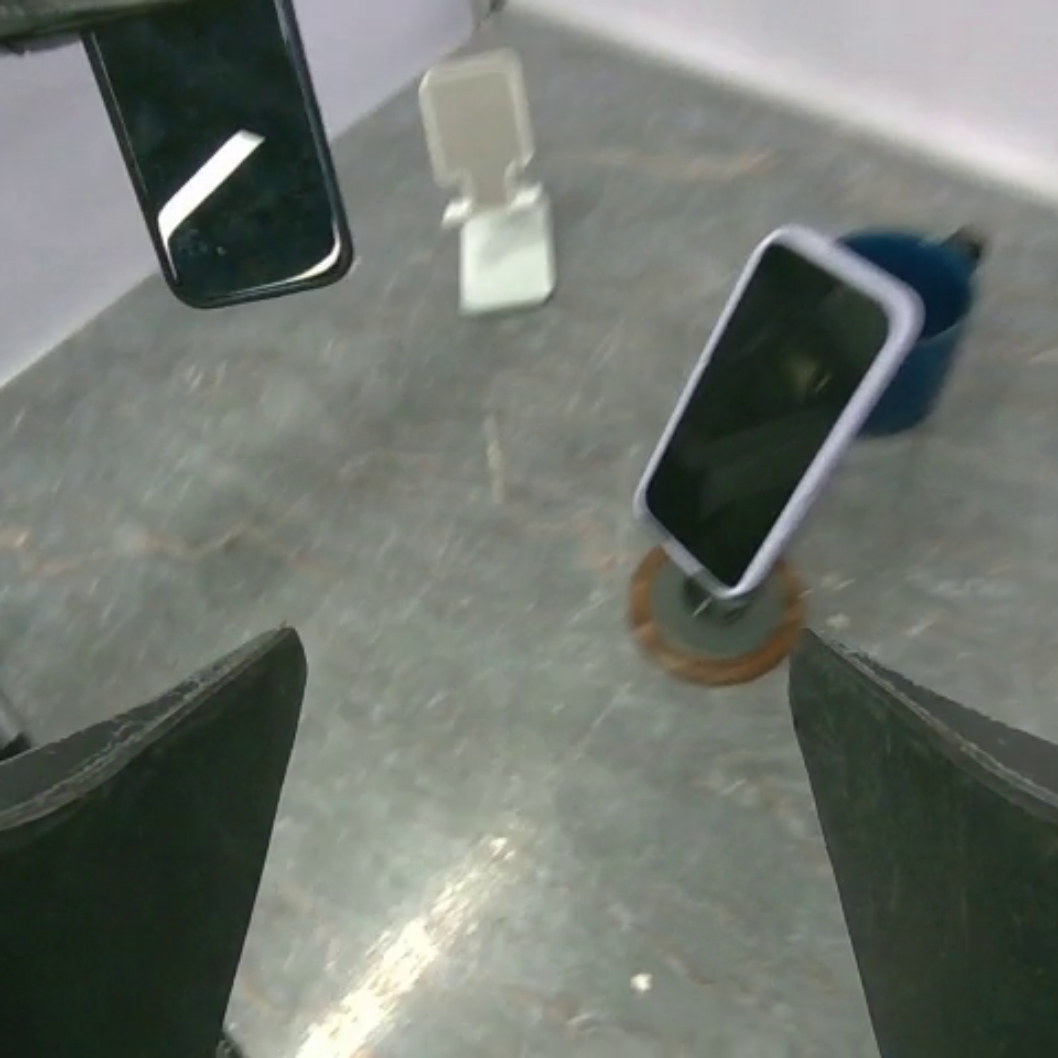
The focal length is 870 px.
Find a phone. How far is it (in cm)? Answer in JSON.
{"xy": [816, 329], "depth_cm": 34.0}
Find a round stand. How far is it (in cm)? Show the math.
Pixel: (708, 640)
Edges: (630, 611), (801, 630)
Span in the image = √((801 - 630)² + (630 - 611)²) = 172 px
Real span ≈ 9.0 cm
Distance = focal length · real span / span in the image = 870 · 9.0 / 172 = 45.5 cm
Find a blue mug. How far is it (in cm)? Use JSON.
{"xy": [935, 265], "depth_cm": 47.3}
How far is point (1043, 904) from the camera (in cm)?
7.3
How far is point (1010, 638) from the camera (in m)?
0.435
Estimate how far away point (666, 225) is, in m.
0.632
